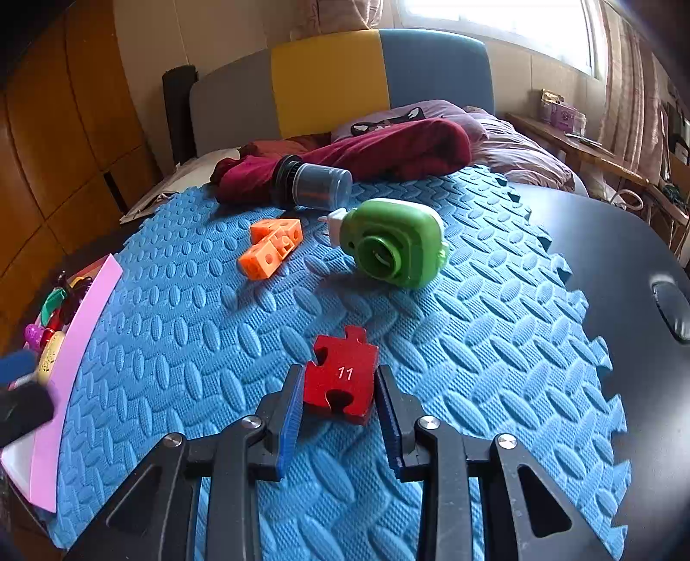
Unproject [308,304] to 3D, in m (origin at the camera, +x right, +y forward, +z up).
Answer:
(-0.019, 0.174, -0.002)

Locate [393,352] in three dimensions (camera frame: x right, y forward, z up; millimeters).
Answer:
(30, 142, -28)

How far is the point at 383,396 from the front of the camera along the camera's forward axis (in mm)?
94

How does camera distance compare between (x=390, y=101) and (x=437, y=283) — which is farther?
(x=390, y=101)

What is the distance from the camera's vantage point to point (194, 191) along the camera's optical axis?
39.7 cm

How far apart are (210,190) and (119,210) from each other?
40.70 inches

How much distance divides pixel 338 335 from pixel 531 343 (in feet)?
0.396

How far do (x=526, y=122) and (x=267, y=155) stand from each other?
3.177ft

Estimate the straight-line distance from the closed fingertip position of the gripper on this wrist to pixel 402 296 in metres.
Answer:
0.068

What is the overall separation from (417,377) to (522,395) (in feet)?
0.202

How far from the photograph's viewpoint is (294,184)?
224 millimetres

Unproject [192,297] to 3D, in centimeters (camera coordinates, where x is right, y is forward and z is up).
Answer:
(-12.1, 19.7, 0.3)

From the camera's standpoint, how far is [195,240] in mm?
262

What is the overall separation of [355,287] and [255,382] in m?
0.089

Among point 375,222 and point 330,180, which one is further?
point 330,180

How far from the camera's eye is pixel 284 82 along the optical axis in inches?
25.66

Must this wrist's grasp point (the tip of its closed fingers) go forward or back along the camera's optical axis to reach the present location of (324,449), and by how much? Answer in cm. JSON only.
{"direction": "back", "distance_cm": 1.8}

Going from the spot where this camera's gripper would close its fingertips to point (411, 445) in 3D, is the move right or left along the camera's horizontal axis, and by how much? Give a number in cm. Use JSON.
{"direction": "right", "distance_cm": 2.1}

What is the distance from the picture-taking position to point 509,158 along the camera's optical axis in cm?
36.4

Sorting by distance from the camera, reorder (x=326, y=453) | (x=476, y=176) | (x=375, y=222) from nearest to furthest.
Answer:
(x=326, y=453) < (x=375, y=222) < (x=476, y=176)

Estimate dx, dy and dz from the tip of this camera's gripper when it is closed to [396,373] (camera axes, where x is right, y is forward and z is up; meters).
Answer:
(0.029, 0.004, -0.001)

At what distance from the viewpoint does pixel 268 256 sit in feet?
0.610

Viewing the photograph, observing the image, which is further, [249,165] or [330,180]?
[249,165]

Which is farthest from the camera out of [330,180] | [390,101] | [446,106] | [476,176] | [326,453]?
[390,101]

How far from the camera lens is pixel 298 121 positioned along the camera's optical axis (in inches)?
29.17

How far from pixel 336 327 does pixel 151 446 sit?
142 mm

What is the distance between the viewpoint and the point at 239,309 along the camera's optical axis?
0.589 ft
